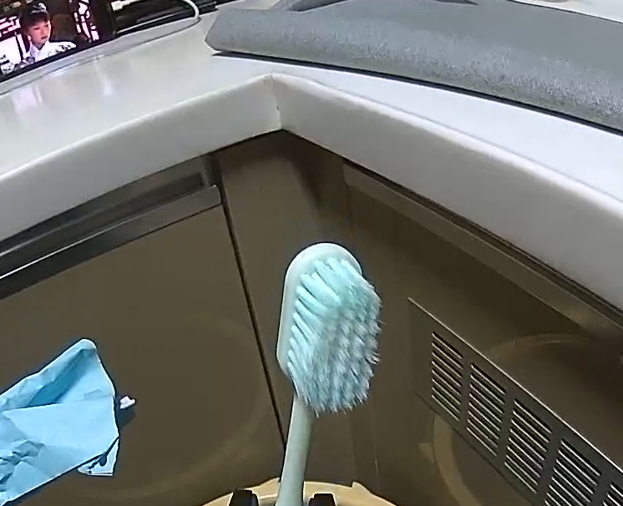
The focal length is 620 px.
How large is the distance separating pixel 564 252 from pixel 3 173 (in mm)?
296

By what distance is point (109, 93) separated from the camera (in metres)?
0.444

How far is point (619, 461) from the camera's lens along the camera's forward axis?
277mm

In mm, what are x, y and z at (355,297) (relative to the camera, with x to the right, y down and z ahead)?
(7, 7, 101)

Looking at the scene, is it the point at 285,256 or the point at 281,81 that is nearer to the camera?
the point at 281,81

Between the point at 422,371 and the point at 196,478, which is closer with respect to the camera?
the point at 422,371

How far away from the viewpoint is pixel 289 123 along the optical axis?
0.399 m

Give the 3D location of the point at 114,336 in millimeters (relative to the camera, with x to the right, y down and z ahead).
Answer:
(-134, 54, 411)

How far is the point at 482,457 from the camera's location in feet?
1.316

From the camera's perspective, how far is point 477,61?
1.013 ft

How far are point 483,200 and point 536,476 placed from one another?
185mm

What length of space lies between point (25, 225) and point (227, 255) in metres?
0.146

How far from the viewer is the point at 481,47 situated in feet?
1.028

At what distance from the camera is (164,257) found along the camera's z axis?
410 mm

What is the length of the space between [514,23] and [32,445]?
1.361 ft

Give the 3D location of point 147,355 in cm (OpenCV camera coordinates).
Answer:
(-11.7, 7.1, 43.2)

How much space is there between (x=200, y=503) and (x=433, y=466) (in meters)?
0.209

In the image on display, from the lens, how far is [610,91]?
25.8 centimetres

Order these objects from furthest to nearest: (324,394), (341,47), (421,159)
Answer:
(341,47) > (421,159) > (324,394)

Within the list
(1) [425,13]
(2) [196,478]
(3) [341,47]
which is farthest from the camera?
(2) [196,478]

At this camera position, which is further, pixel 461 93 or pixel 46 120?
pixel 46 120

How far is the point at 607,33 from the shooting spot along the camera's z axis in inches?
15.62

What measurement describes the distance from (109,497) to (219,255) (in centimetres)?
22.1
